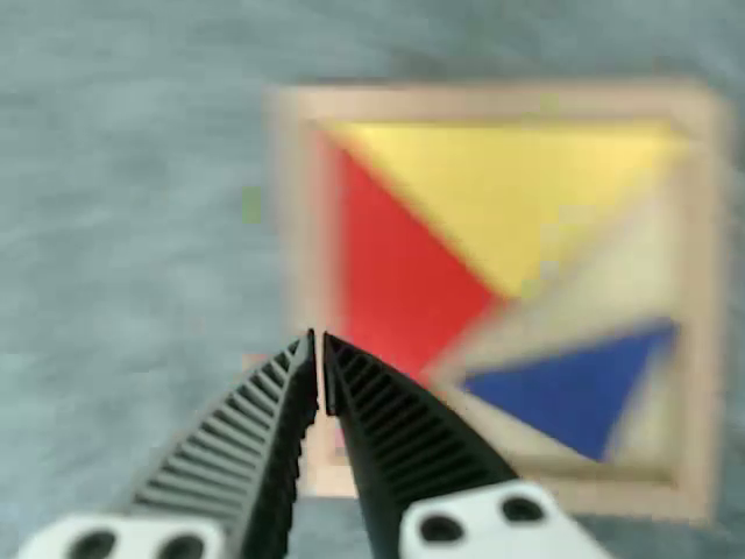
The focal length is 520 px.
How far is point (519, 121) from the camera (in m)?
0.15
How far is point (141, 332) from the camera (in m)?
0.17
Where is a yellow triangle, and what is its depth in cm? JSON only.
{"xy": [502, 188], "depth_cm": 15.1}
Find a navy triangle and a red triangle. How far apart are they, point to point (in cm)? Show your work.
Navy triangle: at (572, 386), depth ≈ 16.3 cm
Red triangle: at (395, 291), depth ≈ 15.5 cm
Gap in the image plane ≈ 6.2 cm
Depth gap = 16.3 - 15.5 = 0.8 cm
Total distance = √(gap in the image plane² + depth gap²) = √(6.2² + 0.8²) = 6.3 cm
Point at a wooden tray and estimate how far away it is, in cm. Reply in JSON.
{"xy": [489, 100], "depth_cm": 14.9}
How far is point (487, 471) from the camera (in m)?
0.08
